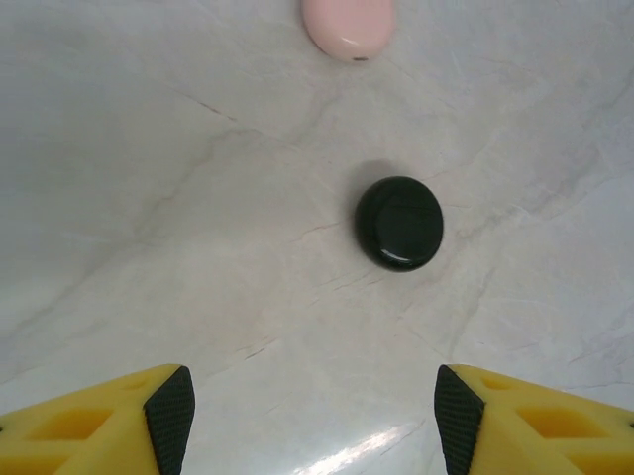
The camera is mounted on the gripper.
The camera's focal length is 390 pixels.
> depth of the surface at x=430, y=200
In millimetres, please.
199 mm
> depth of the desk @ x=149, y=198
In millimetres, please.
167 mm
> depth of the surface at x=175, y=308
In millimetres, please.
168 mm
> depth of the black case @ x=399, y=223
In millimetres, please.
191 mm
